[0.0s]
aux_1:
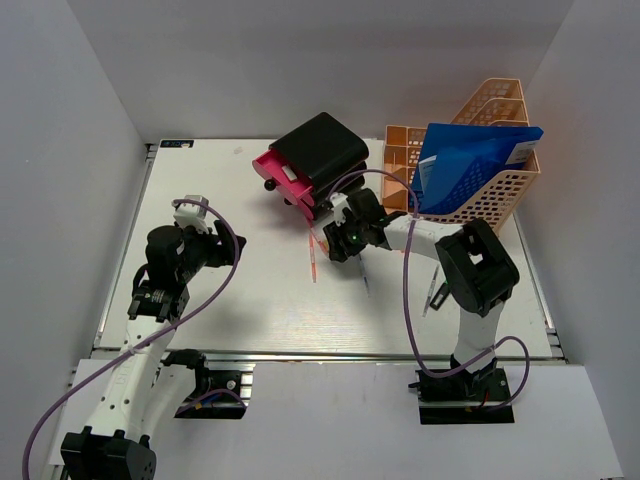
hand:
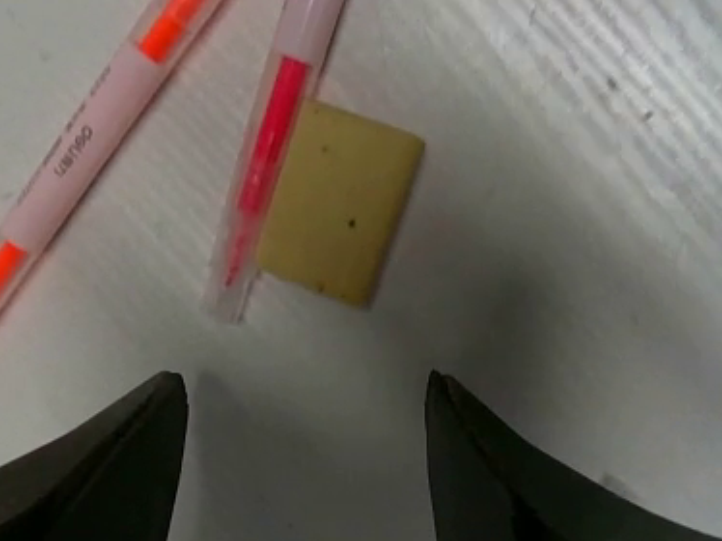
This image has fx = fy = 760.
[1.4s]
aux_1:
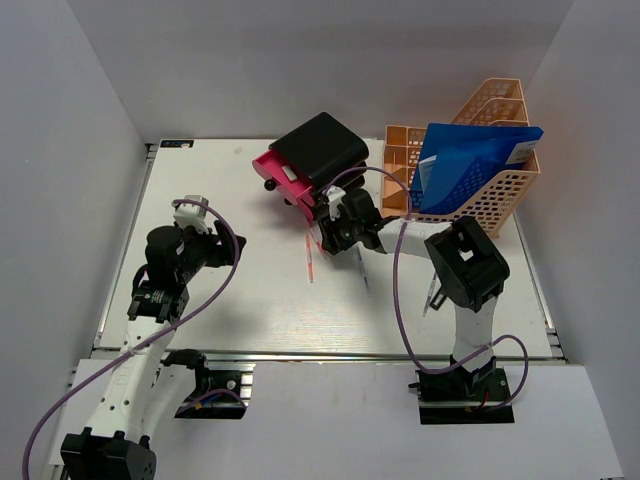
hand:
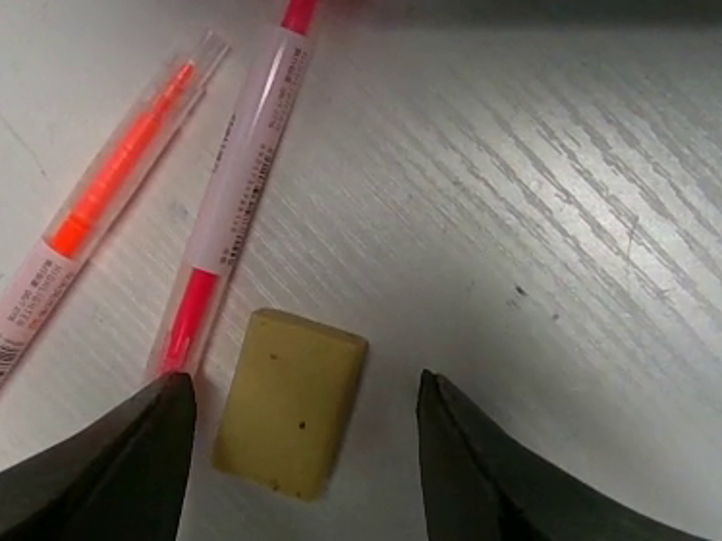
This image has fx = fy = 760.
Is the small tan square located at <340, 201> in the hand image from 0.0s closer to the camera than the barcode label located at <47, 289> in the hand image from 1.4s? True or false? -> True
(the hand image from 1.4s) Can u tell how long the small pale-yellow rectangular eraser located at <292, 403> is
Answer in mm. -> 35 mm
